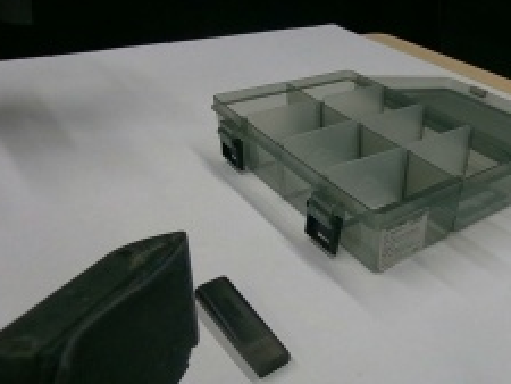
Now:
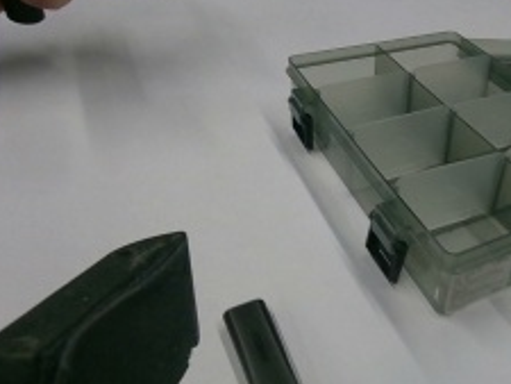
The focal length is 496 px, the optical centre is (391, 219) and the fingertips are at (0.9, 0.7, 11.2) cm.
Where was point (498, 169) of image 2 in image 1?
[403, 159]
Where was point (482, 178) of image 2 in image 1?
[392, 167]
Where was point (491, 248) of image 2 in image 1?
[409, 207]
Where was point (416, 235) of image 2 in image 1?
[348, 209]
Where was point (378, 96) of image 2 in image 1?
[295, 120]
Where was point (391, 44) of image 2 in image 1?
[300, 82]
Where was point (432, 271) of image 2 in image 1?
[363, 241]
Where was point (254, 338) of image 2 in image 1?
[225, 302]
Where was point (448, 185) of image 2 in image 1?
[366, 173]
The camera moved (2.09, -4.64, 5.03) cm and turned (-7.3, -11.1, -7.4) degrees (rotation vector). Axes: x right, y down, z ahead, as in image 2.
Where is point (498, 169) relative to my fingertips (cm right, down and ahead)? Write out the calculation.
Match in image 1: (403, 159)
Lens distortion: small
Without the rotation = (403, 159) rotated by (7.3, 11.1, 7.4) degrees = (515, 100)
Parallax in y = 100 - 169 = -69 px
Pixels from centre = 100 - 219 = -119 px
Depth = (focal length · move down - pixels from centre · move ahead) / parallax = (496 · (-4.64) - (-119) · 5.03) / (-69) = (-2301.44 - (-598.57)) / (-69) = -1702.87 / (-69) = 24.7 cm
Right of the camera = (x - centre x) · depth / focal length = (498 - 391) · 24.7 / 496 = 5.3 cm
Down from the camera = (y - centre y) · depth / focal length = (169 - 219) · 24.7 / 496 = -2.5 cm
Offset = (right, down, depth) - fingertips = (5.3, -2.5, 24.7) - (0.9, 0.7, 11.2) = (4.4, -3.2, 13.5) cm
Would the fingertips close on that exact spot? no
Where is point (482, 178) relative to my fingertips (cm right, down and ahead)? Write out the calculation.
Match in image 1: (392, 167)
Lens distortion: small
Without the rotation = (392, 167) rotated by (7.3, 11.1, 7.4) degrees = (502, 107)
Parallax in y = 107 - 178 = -71 px
Pixels from centre = 107 - 219 = -112 px
Depth = (focal length · move down - pixels from centre · move ahead) / parallax = (496 · (-4.64) - (-112) · 5.03) / (-71) = (-2301.44 - (-563.36)) / (-71) = -1738.08 / (-71) = 24.5 cm
Right of the camera = (x - centre x) · depth / focal length = (482 - 391) · 24.5 / 496 = 4.5 cm
Down from the camera = (y - centre y) · depth / focal length = (178 - 219) · 24.5 / 496 = -2.0 cm
Offset = (right, down, depth) - fingertips = (4.5, -2.0, 24.5) - (0.9, 0.7, 11.2) = (3.6, -2.7, 13.3) cm
Would the fingertips close on that exact spot? no
